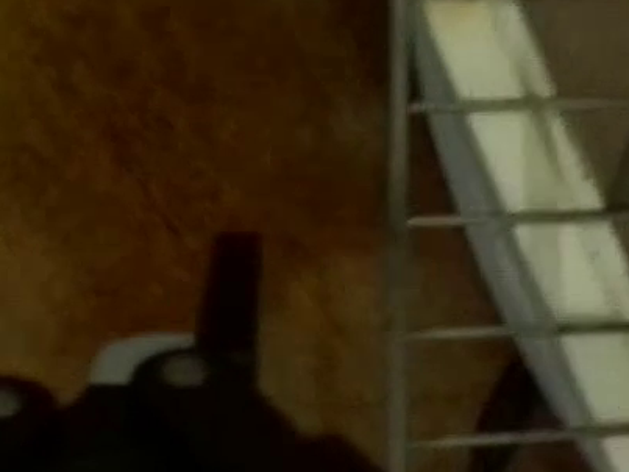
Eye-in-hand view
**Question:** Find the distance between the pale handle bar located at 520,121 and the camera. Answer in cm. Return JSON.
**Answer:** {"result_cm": 21.5}

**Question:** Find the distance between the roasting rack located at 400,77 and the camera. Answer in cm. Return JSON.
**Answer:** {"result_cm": 21.9}

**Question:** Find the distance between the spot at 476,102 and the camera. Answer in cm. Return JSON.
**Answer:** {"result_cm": 21.2}

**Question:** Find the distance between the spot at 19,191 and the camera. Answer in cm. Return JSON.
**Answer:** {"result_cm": 24.1}

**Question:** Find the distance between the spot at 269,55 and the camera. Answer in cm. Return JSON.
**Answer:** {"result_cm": 24.4}

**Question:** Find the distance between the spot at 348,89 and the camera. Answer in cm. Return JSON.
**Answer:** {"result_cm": 24.8}

